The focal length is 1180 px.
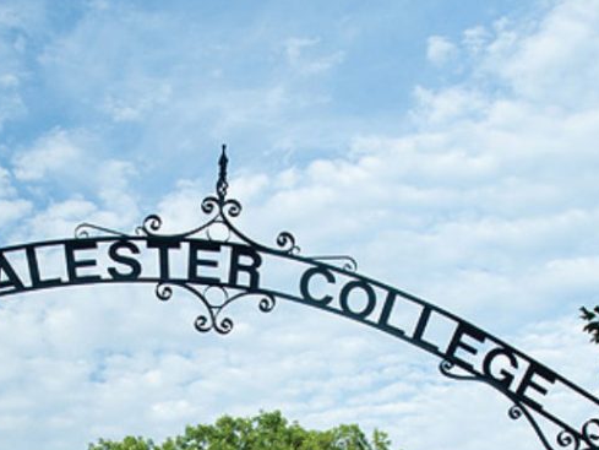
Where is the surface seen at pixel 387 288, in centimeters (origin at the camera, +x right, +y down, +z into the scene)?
(59, 43, 804)

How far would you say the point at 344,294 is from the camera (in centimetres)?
800

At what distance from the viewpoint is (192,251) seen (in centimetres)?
797

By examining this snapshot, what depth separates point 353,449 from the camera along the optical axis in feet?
120

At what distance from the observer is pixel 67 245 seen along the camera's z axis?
25.8 feet

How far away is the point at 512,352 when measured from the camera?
804 cm

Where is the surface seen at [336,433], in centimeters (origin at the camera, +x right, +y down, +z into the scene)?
(113, 647, 3697)

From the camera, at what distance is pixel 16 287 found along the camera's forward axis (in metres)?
7.75

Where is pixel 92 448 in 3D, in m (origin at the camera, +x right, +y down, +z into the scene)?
(-6.18, 6.67, 34.99)

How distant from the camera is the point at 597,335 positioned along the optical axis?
20.6m

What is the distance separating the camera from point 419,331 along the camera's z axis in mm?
8063

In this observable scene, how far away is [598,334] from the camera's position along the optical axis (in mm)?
20587
